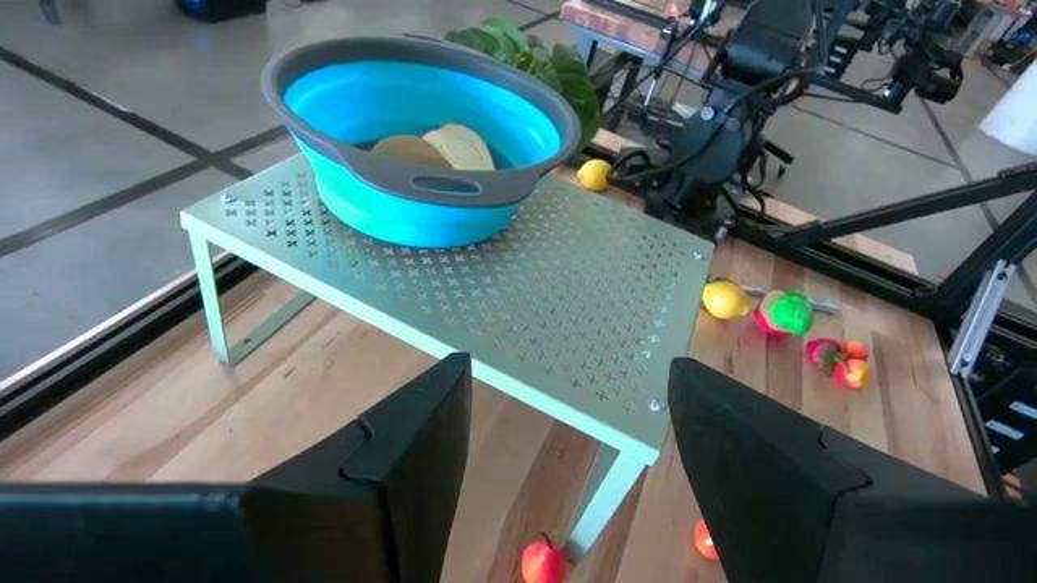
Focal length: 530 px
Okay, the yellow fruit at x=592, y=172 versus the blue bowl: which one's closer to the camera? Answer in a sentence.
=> The blue bowl is closest.
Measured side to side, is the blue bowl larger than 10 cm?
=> yes
